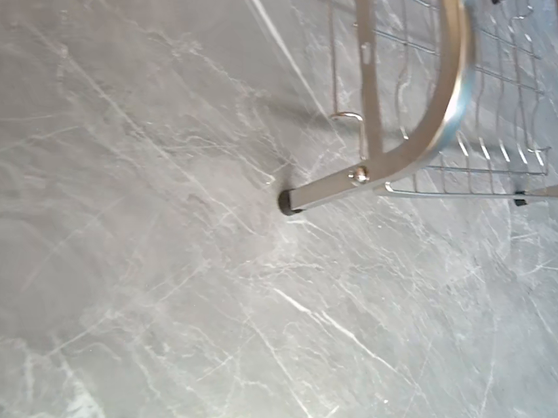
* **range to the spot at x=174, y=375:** 249 millimeters
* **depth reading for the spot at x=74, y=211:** 235 millimeters
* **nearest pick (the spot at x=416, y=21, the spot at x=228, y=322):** The spot at x=228, y=322
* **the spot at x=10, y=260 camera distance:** 220 millimeters
